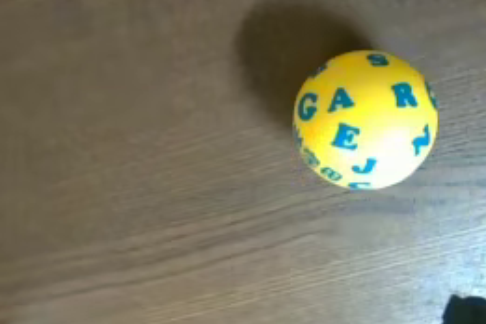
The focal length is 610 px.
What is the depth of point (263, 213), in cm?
33.6
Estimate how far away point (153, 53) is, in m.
0.327
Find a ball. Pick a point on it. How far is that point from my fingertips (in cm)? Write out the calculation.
Where the fingertips would meet: pixel (164, 323), depth ≈ 9.5 cm
Ball: pixel (364, 129), depth ≈ 26.1 cm
Ahead = object depth − fingertip depth = 26.1 − 9.5 = 16.6 cm
Right of the fingertips ≈ 8.6 cm
Down from the fingertips ≈ -2.3 cm
Distance = √(ahead² + right² + down²) = √(16.6² + 8.6² + (-2.3)²) = 18.8 cm
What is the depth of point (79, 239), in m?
0.346
